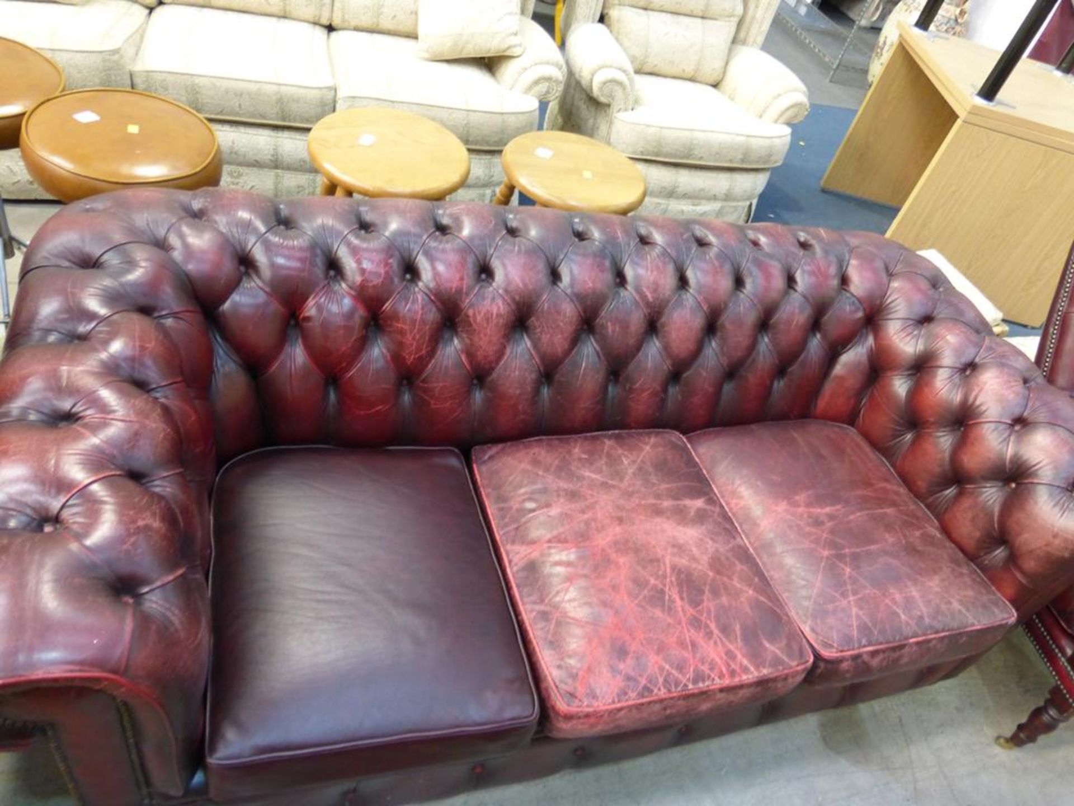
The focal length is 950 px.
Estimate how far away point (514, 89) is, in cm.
317.5
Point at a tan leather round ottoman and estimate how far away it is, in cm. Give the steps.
Location: (116, 143)
Endpoints: (19, 139), (219, 148)
Span in the image = √((219 − 19)² + (148 − 139)²) = 200 px
True span ≈ 44.7 cm
Depth = focal length × true span ÷ span in the image = 950 × 44.7 ÷ 200 = 212.3 cm
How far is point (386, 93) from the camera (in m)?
2.93
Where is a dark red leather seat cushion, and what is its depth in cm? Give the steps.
Location: (631, 582)
Endpoints: (512, 444), (738, 705)
Span in the image = √((738 − 512)² + (705 − 444)²) = 345 px
True span ≈ 64.8 cm
Depth = focal length × true span ÷ span in the image = 950 × 64.8 ÷ 345 = 178.4 cm
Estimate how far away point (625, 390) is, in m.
2.07
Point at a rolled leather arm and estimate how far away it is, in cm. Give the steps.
Location: (764, 86)
Endpoints: (727, 60), (805, 114)
Span in the image = √((805 − 727)² + (114 − 60)²) = 95 px
True span ≈ 35.5 cm
Depth = focal length × true span ÷ span in the image = 950 × 35.5 ÷ 95 = 355.0 cm
